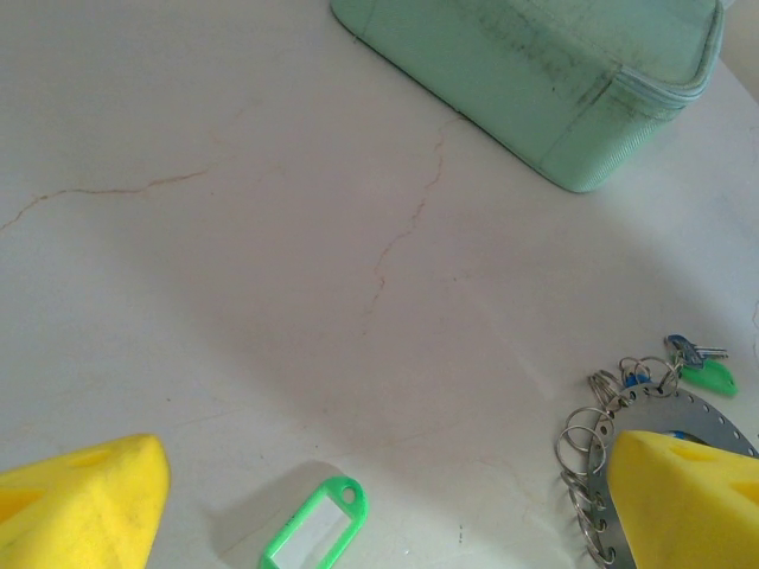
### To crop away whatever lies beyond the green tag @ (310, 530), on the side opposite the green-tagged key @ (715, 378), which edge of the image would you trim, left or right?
Left

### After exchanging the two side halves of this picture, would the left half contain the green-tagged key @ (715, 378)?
Yes

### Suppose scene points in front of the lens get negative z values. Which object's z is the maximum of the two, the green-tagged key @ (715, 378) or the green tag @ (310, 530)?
The green tag

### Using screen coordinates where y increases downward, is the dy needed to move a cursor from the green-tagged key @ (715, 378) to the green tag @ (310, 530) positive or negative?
Positive

